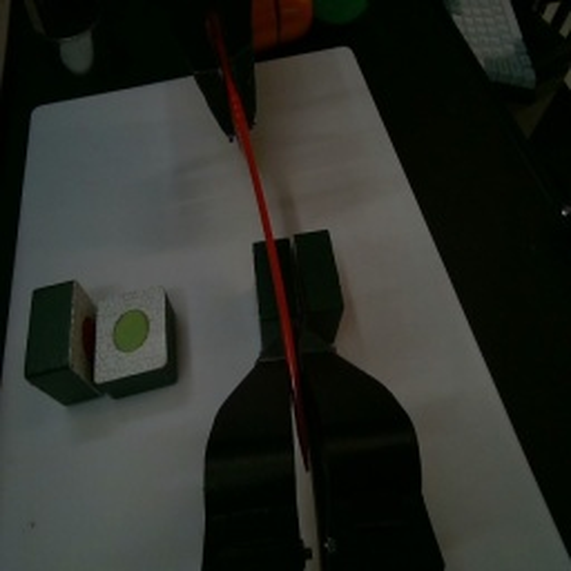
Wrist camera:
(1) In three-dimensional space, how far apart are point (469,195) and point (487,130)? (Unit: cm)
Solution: It comes to 5.3 centimetres.
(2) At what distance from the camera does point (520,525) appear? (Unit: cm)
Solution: About 14.9 centimetres.
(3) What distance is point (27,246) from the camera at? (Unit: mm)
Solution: 212 millimetres from the camera.
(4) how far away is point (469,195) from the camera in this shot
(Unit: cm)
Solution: Somewhere near 22.5 centimetres.
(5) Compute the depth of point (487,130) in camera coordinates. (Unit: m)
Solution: The camera is 0.248 metres from point (487,130).
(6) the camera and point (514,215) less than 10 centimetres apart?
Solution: No
